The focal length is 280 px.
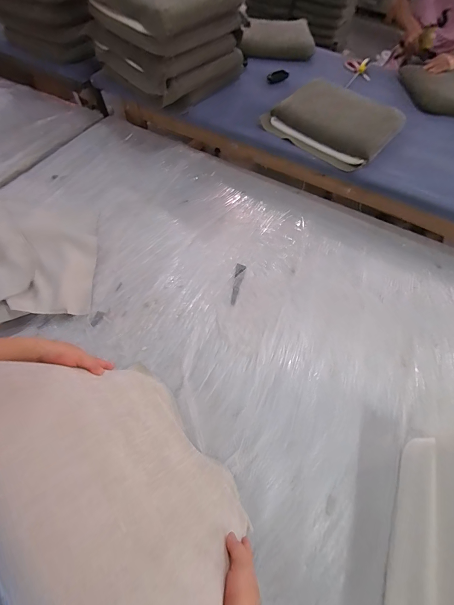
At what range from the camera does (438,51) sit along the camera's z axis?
1.403 metres

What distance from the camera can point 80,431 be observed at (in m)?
0.378

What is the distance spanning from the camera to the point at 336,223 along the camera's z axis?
3.416ft

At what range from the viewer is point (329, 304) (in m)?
0.864

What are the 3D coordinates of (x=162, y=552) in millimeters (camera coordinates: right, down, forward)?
(-78, 301, 334)

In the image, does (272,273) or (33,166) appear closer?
(272,273)

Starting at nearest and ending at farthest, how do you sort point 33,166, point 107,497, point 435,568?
1. point 107,497
2. point 435,568
3. point 33,166

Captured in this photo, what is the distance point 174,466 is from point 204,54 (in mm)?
1337

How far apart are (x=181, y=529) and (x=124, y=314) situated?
57.1 cm

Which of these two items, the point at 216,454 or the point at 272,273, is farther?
the point at 272,273

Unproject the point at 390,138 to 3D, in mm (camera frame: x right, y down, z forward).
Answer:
(613, -614, 1039)

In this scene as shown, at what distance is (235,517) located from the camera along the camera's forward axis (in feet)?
1.696

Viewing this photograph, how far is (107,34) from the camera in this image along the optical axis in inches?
41.63

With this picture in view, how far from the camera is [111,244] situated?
0.943 meters

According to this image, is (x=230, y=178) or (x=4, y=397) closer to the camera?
(x=4, y=397)

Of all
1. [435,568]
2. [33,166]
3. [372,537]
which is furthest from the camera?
[33,166]

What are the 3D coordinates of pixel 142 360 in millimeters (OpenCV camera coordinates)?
(-230, 159, 757)

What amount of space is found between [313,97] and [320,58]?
0.507 m

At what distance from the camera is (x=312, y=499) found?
626mm

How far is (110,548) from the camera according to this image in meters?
0.290

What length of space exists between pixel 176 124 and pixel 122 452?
4.184ft

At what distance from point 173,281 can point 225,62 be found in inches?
37.15

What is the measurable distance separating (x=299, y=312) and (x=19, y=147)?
1.314 meters
